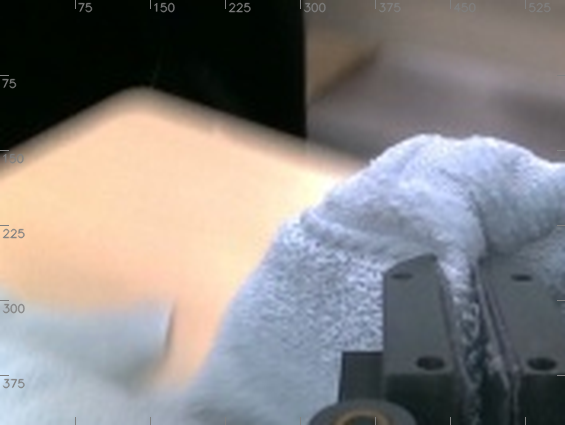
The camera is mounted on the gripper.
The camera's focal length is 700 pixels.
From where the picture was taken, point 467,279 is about 11.6 cm away.
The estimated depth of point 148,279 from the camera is 48.0 cm.
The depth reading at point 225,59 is 140.5 cm.
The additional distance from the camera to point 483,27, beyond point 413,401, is 141.5 cm.
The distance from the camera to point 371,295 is 13.3 cm.
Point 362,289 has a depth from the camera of 13.5 cm.
